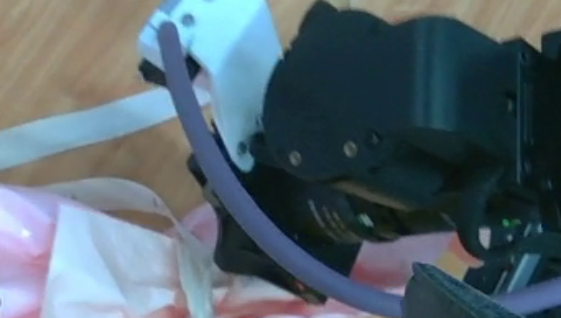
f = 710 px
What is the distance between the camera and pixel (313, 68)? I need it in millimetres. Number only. 231
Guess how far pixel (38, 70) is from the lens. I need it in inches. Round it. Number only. 19
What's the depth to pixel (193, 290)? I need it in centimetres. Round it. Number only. 39
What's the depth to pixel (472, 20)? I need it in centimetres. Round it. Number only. 55
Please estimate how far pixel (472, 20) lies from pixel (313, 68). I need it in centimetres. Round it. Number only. 35
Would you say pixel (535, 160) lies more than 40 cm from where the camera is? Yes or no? No
